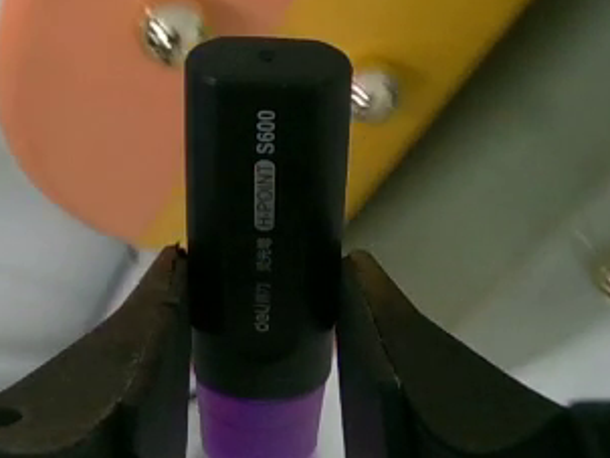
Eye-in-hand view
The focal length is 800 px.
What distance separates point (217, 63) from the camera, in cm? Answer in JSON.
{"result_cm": 12.0}
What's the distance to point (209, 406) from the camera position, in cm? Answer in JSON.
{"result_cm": 14.7}
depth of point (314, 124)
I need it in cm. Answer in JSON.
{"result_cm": 12.1}
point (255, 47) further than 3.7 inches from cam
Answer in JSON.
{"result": true}
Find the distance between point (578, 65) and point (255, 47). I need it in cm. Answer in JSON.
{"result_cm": 16.7}
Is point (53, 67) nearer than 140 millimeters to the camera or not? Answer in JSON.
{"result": false}
